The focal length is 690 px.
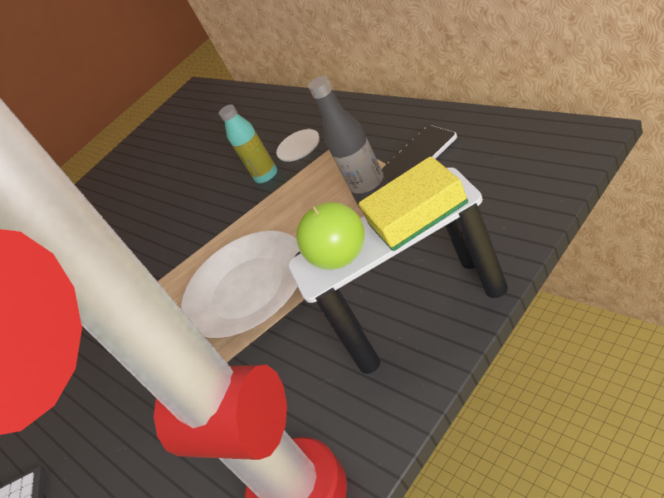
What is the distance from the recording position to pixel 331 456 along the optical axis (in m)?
0.788

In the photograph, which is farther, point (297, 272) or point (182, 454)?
point (297, 272)

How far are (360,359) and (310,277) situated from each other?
132mm

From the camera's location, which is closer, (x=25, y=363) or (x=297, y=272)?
(x=25, y=363)

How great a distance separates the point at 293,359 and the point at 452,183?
0.349 metres

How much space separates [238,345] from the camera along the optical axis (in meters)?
1.023

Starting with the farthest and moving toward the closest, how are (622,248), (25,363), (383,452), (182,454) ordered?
(622,248) → (383,452) → (182,454) → (25,363)

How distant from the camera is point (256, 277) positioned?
3.643ft

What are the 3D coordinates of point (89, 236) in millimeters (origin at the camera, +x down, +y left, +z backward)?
(-10, 180, -513)

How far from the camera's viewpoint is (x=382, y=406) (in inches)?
33.43

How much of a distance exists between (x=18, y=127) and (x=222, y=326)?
2.019 feet

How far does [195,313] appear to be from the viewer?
43.09 inches

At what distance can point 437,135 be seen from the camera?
117.0 cm

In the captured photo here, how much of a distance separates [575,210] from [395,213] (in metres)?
0.305

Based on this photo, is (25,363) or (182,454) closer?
(25,363)

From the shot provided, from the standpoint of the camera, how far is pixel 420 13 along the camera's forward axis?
50.57 inches

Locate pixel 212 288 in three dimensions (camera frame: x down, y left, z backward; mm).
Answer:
(65, 195, -1134)

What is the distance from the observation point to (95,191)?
156.8cm

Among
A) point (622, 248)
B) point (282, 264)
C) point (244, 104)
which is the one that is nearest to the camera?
point (282, 264)

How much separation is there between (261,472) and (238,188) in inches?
28.27

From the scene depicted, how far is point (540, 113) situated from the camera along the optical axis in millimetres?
1117

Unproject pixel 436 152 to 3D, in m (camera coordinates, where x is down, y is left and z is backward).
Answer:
(-0.159, -0.173, -1.140)

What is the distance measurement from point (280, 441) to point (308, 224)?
0.237 meters
